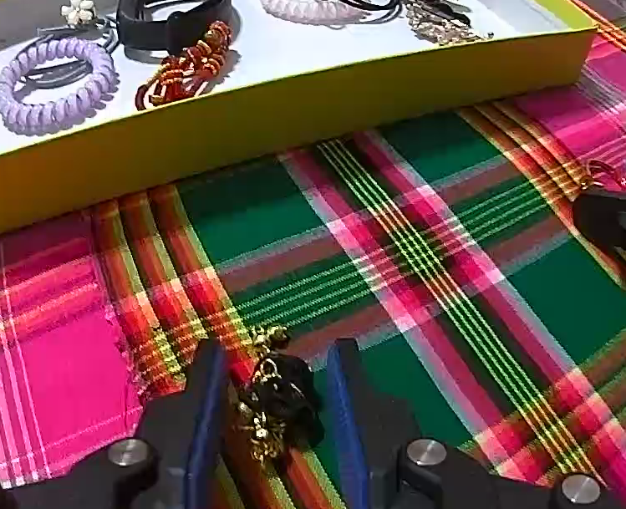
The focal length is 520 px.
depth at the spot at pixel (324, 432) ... 0.123 m.
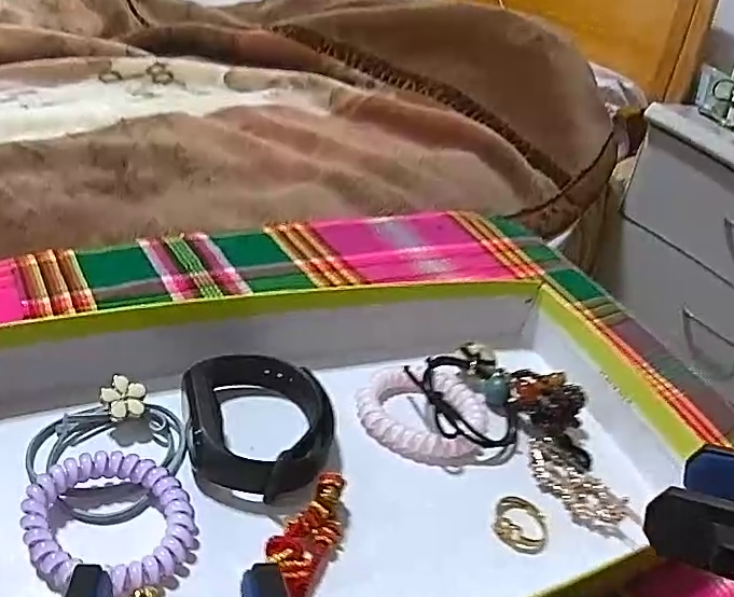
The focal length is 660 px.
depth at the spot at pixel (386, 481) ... 0.238 m.
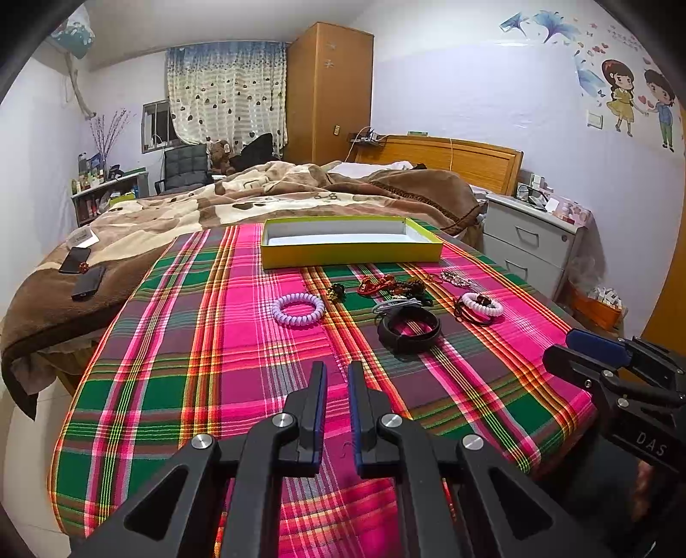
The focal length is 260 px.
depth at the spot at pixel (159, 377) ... 0.176 m.
